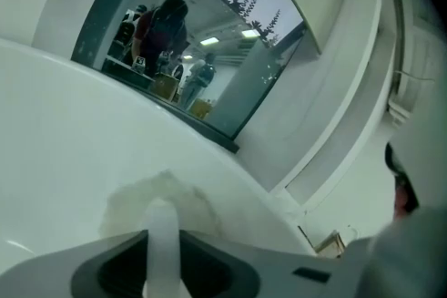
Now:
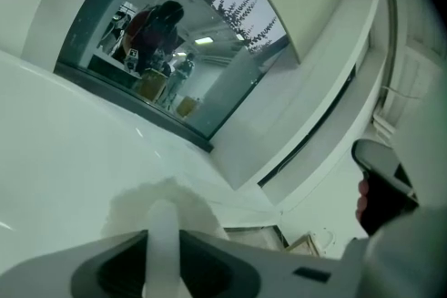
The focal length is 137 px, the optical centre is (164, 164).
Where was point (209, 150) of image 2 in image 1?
[235, 151]
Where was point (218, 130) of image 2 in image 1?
[242, 130]
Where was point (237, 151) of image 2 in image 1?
[265, 151]
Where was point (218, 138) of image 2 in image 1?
[242, 138]
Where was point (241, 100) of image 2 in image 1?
[263, 97]
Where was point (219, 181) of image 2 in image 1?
[251, 184]
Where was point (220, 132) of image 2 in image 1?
[244, 131]
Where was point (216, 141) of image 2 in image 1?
[241, 141]
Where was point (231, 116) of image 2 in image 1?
[254, 114]
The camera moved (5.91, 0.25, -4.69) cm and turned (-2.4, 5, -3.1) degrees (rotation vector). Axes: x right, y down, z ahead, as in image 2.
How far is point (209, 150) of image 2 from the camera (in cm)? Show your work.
Match in image 1: (235, 151)
Lens distortion: too large to triangulate
Depth by eye ≈ 77.7 cm
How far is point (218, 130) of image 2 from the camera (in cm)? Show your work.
Match in image 1: (242, 130)
Lens distortion: too large to triangulate
Depth by eye ≈ 77.1 cm
